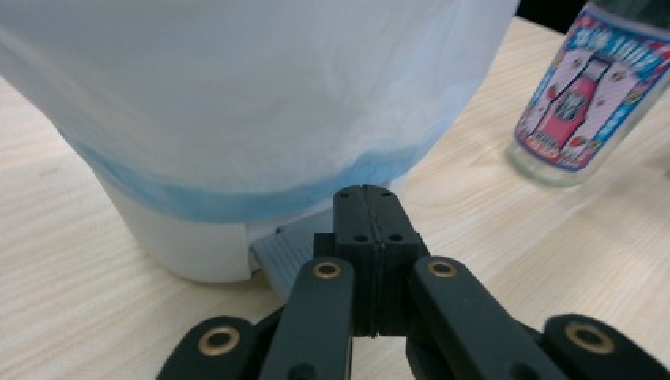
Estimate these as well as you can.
> Could you estimate how far the spot at column 432, row 56 is from the camera, in inches?
4.7 inches
> Camera distance of the spot at column 392, row 110, in inches?
5.0 inches
> What distance is the spot at column 602, row 41 from the camera at, in inches?
7.3 inches
> how far apart the spot at column 392, row 110 and the spot at column 313, row 57
Give it in inches.
1.8 inches
> Guess how far the spot at column 114, row 100 is from the lens. Give it in inches.
3.2 inches
